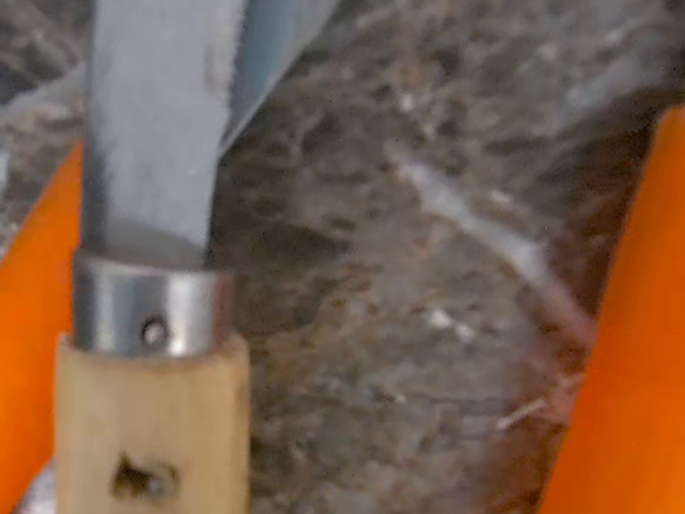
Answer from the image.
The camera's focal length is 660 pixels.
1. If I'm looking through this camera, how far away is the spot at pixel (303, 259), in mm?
86 millimeters
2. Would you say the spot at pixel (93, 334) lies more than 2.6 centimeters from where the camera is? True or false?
True
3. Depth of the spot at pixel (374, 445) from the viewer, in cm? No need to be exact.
9 centimeters
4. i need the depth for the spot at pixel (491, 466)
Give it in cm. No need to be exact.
9 centimeters
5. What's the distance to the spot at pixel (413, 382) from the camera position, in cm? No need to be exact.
9 centimeters
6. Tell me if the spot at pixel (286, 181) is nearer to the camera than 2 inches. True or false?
False
